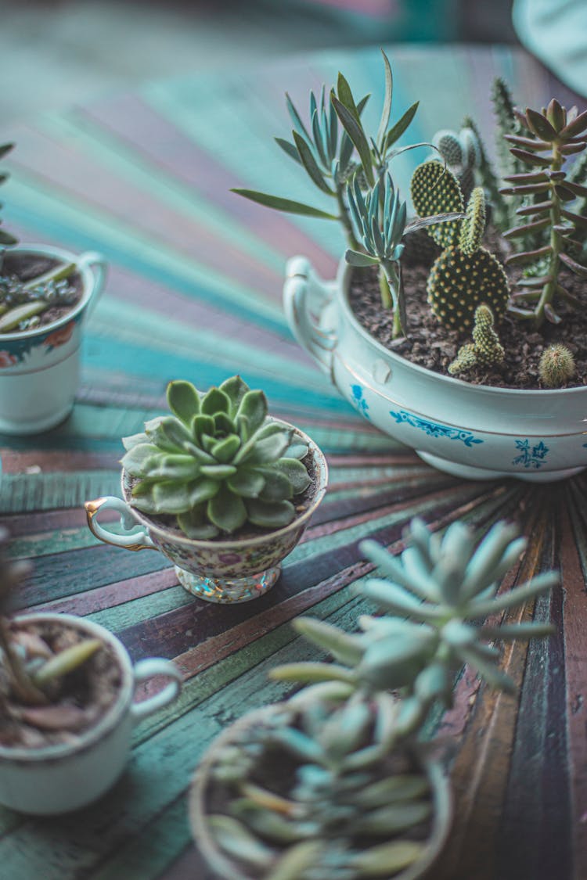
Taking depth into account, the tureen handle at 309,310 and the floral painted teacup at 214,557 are 216 mm apart.
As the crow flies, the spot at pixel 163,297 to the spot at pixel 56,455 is 153 mm.
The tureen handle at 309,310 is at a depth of 727 mm.
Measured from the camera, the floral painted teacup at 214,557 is 554 mm away.
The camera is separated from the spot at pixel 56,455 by 683 mm.
